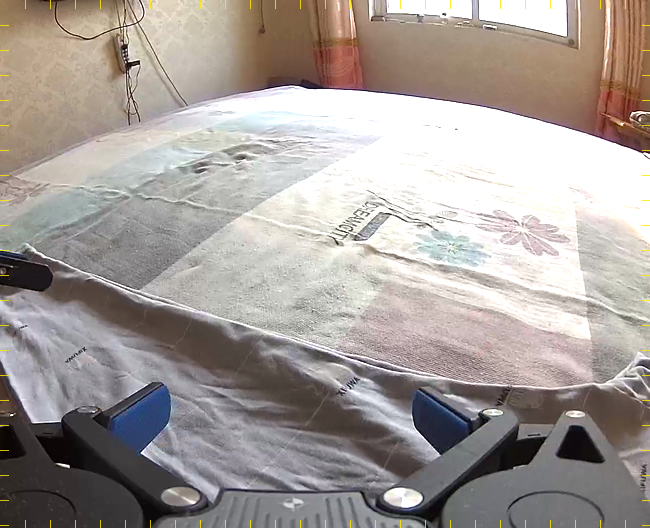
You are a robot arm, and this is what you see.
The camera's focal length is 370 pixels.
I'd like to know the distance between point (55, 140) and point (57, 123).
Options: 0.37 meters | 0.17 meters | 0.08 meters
0.08 meters
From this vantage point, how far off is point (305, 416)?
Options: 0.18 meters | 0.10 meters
0.18 meters
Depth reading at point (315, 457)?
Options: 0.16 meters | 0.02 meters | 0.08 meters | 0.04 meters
0.16 meters
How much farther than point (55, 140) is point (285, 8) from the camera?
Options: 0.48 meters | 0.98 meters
0.98 meters
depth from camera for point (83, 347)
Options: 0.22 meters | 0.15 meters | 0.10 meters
0.22 meters
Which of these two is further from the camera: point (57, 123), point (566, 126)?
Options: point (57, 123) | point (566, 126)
point (566, 126)
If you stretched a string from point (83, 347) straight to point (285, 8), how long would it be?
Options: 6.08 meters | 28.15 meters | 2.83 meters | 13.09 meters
2.83 meters
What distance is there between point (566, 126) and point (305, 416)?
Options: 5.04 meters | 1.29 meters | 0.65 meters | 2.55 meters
2.55 meters
